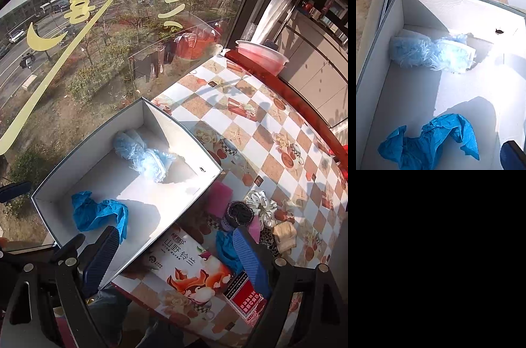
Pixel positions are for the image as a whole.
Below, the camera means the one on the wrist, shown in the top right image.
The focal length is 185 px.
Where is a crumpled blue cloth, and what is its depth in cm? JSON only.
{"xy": [430, 146], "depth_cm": 23.9}
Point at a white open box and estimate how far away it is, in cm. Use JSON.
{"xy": [380, 54], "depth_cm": 24.2}
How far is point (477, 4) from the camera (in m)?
0.252
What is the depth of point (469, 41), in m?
0.322
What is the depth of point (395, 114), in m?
0.281
